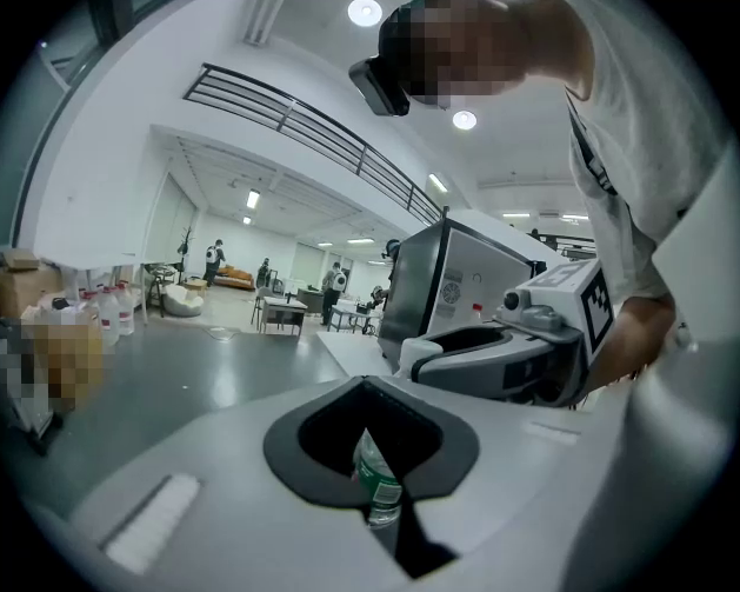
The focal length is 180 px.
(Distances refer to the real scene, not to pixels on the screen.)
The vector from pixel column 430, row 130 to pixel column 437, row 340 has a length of 5.72 meters.
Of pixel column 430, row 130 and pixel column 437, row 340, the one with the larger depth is pixel column 430, row 130.
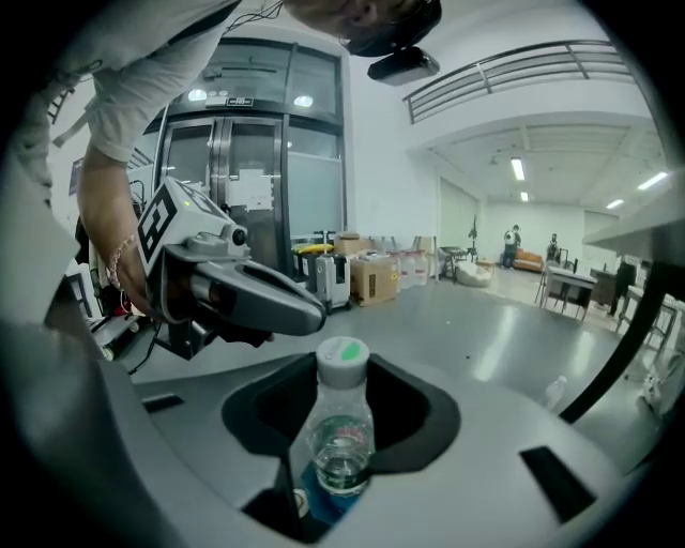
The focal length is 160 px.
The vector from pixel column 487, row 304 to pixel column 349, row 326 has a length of 1.77 meters.
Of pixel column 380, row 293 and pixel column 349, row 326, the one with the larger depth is pixel column 380, row 293.
